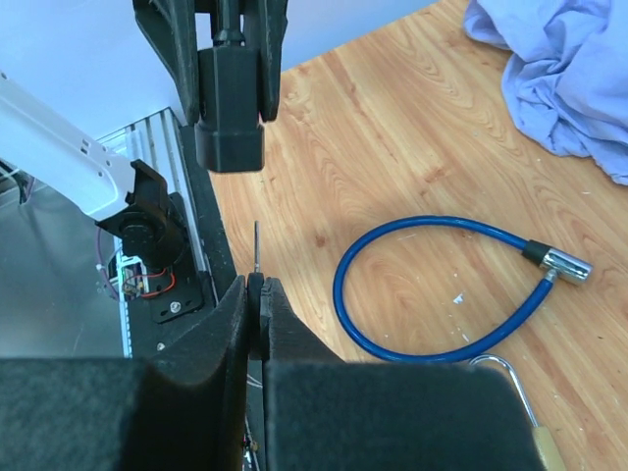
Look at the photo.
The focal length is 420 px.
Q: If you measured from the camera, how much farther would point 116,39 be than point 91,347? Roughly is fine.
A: 84 mm
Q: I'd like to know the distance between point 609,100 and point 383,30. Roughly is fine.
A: 373 mm
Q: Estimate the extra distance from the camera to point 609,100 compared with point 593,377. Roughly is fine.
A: 72 mm
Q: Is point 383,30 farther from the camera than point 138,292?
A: Yes
